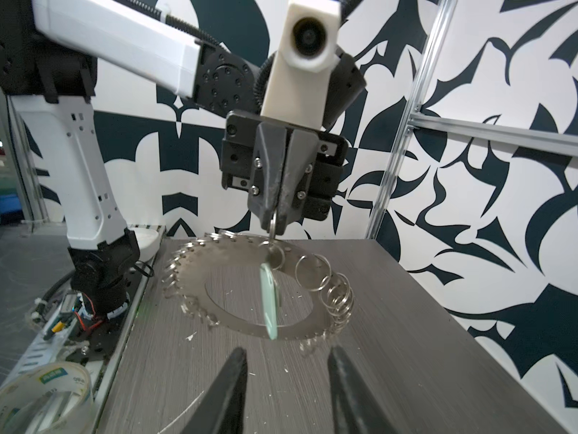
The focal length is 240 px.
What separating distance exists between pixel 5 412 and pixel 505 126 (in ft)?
3.008

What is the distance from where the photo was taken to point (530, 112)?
19.56 inches

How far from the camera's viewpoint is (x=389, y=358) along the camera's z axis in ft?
1.510

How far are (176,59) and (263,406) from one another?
432mm

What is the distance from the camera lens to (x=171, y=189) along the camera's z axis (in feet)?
2.307

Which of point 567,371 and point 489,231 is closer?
point 567,371

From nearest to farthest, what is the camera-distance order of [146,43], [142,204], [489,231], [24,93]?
[146,43] → [24,93] → [489,231] → [142,204]

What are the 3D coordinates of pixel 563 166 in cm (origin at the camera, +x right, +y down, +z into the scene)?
(50.8, -8.8, 44.8)

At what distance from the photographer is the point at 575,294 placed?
0.425 m

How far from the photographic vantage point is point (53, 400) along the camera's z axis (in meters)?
0.315

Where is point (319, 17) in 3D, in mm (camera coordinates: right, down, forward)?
(17, -102, 134)

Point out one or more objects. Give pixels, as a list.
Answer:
- keyring (189, 280)
- key (270, 300)

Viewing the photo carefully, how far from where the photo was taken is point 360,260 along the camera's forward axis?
29.42 inches

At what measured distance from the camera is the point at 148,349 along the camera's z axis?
40.2cm

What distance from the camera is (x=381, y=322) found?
539mm

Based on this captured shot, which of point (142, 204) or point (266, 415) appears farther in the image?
point (142, 204)

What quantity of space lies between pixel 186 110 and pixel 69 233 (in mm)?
396

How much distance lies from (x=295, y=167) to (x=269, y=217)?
40 mm
